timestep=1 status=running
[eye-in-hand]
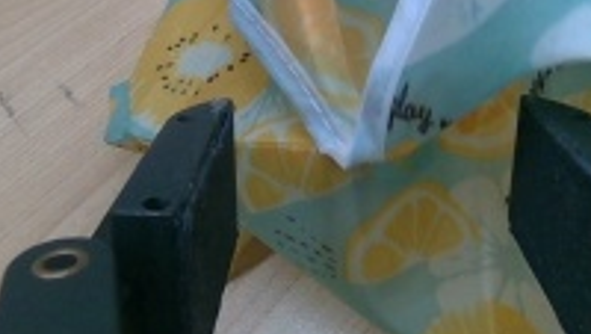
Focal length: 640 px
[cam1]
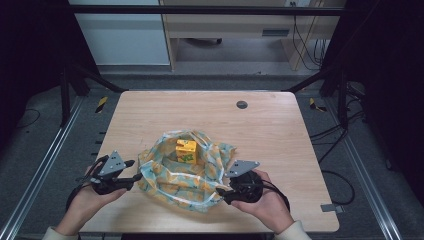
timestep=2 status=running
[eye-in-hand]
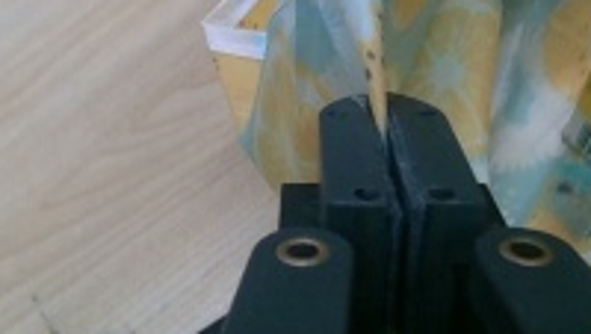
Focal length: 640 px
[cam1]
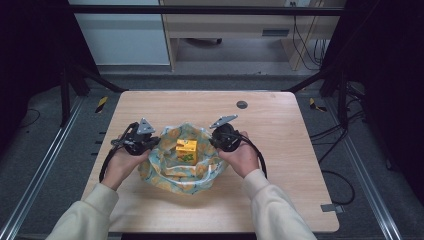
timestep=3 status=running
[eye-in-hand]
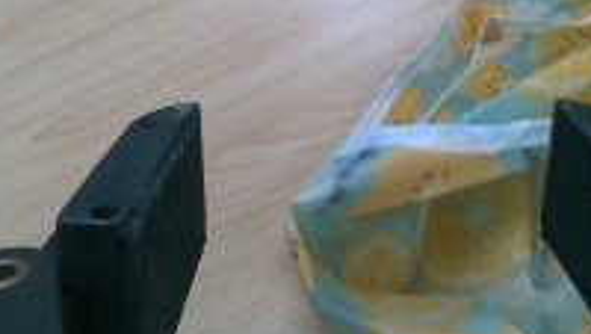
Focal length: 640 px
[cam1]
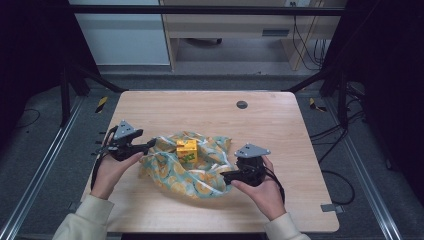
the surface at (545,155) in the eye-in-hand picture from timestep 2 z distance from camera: 19.4cm.
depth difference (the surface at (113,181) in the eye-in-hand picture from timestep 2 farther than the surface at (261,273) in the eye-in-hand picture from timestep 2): 15.6cm.
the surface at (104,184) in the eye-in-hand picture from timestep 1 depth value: 22.4cm.
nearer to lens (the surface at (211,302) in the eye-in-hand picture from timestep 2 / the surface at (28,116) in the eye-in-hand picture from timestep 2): The surface at (211,302) in the eye-in-hand picture from timestep 2.
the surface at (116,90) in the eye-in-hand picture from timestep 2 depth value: 24.0cm.
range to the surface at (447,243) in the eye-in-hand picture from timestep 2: 8.1cm.
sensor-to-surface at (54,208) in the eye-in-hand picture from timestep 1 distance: 22.3cm.
